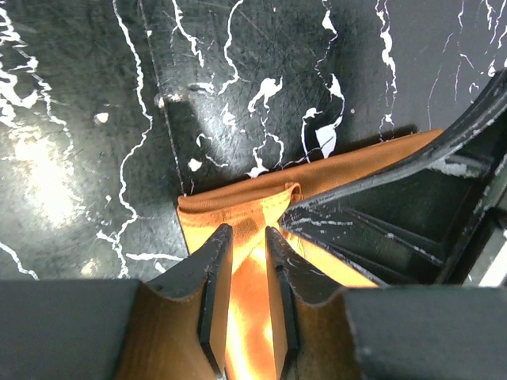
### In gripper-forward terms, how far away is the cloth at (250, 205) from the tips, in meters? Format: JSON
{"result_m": 0.014}

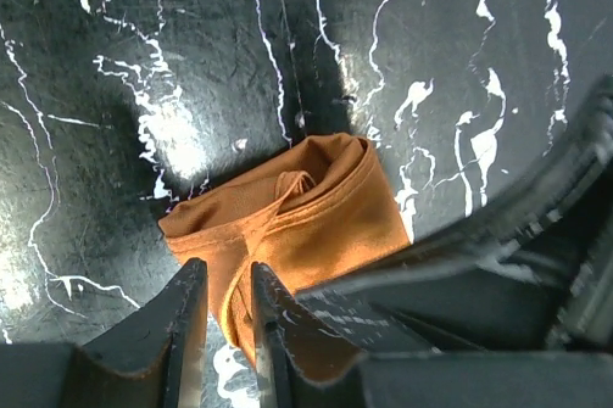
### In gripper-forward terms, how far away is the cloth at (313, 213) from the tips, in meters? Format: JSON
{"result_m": 0.032}

